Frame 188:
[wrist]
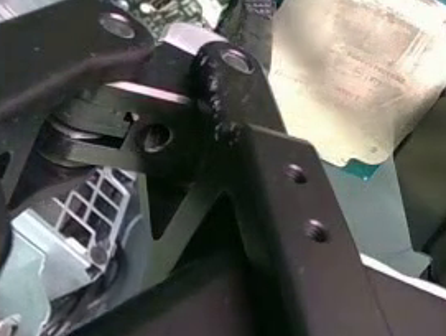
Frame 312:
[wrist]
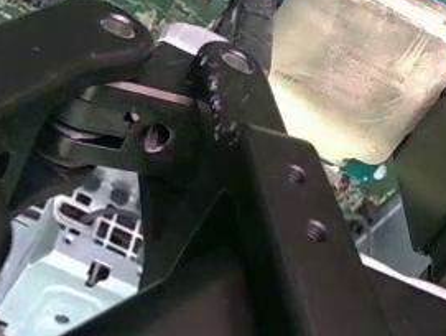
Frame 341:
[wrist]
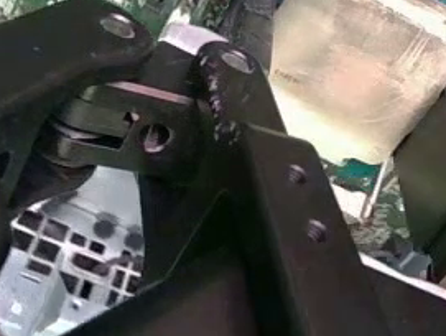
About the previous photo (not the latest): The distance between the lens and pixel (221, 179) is 9 centimetres.
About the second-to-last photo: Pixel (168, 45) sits 12 centimetres from the camera.
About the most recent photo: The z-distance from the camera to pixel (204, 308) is 7 centimetres.
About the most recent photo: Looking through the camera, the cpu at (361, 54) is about 14 centimetres away.
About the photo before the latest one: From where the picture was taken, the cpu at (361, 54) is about 14 centimetres away.
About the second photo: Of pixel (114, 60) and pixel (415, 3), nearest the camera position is pixel (114, 60).
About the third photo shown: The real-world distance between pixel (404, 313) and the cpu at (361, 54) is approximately 7 centimetres.
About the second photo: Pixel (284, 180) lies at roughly 8 centimetres from the camera.
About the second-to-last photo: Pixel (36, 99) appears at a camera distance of 9 centimetres.
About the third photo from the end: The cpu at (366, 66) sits 14 centimetres from the camera.
